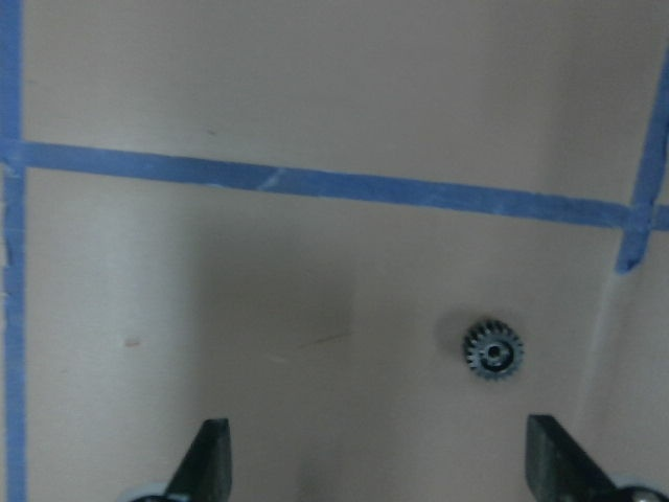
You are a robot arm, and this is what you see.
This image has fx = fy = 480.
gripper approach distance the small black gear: 32 mm
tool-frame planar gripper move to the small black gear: 49 mm to the right, 17 mm up
